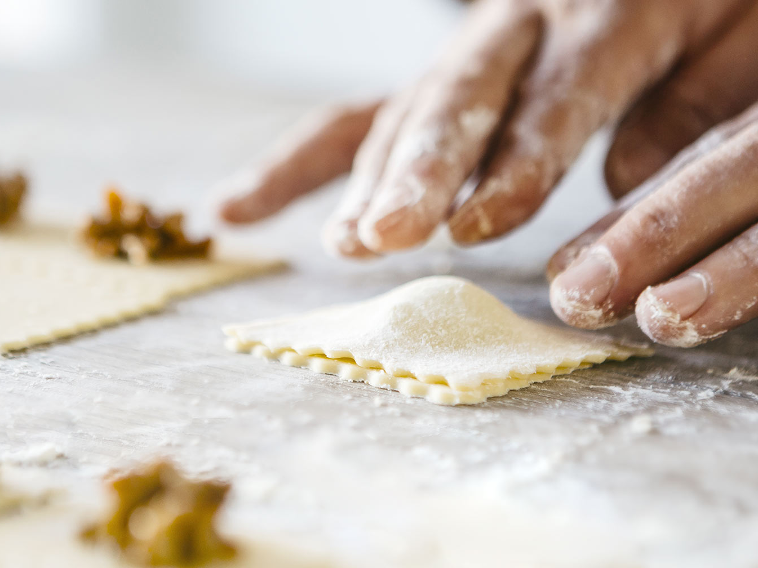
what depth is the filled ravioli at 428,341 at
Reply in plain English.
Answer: Judging by eye, the filled ravioli at 428,341 is 12.0 in from the camera.
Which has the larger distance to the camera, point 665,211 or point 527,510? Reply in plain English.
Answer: Of the pair point 665,211 and point 527,510, the one farther out is point 665,211.
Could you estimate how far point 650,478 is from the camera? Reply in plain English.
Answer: Point 650,478 appears at a camera distance of 10.3 in.
